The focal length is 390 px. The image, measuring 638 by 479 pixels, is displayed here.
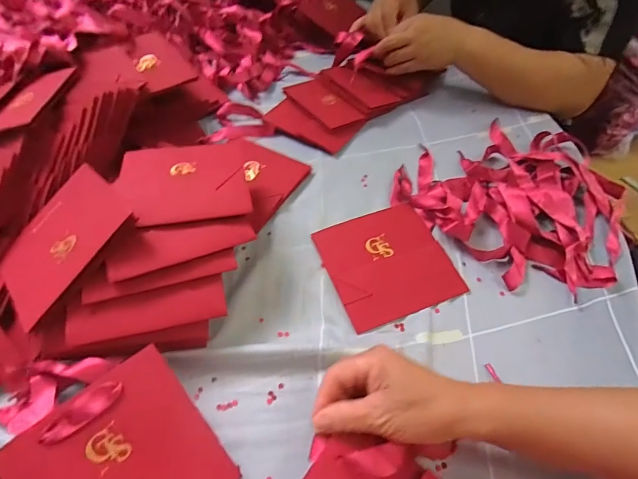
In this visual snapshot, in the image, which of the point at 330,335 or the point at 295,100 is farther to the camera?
the point at 295,100

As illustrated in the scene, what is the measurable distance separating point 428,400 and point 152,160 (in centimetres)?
40.1

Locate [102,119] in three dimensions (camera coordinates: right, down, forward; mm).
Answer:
(-274, -151, 487)

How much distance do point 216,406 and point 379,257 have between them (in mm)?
238

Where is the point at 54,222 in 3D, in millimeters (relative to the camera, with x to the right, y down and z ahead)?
(-280, -18, 407)

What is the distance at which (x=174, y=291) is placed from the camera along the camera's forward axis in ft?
1.209

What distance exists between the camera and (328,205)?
1.697 feet

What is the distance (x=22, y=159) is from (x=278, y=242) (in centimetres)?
30.6

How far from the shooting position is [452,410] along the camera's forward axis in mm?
279

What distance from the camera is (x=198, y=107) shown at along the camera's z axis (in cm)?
63.9

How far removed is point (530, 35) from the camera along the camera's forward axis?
0.674m

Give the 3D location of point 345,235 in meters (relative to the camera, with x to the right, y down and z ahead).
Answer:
(0.034, -0.005, 0.481)

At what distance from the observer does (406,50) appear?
0.603 m

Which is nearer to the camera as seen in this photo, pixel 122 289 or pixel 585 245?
pixel 122 289

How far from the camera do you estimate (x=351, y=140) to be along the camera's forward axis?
602 millimetres

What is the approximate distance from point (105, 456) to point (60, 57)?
54.3 cm

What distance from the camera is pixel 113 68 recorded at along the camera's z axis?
1.818ft

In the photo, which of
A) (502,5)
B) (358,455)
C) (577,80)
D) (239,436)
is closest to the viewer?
(358,455)

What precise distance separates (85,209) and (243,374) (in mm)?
236

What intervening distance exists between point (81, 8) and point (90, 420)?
645mm

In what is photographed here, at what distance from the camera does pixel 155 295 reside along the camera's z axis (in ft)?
1.197

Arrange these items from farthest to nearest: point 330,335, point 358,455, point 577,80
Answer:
point 577,80 > point 330,335 > point 358,455
